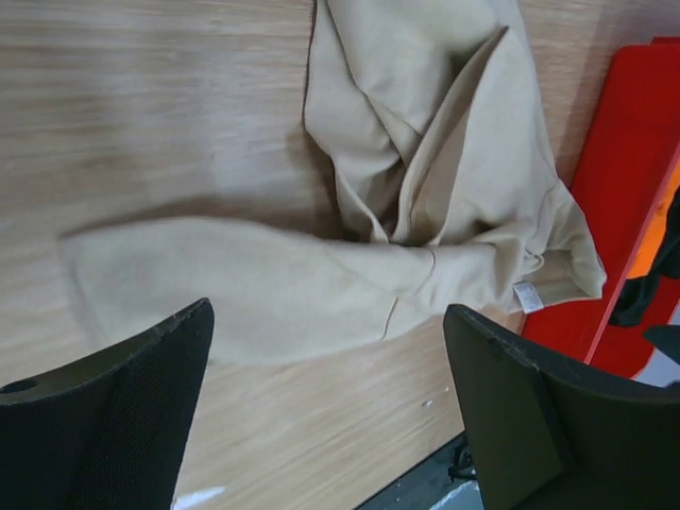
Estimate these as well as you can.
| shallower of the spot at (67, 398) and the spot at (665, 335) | spot at (67, 398) |
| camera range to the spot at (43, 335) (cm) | 18 |
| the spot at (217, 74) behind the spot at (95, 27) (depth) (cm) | 3 |
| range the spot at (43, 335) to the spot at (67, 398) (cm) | 14 |
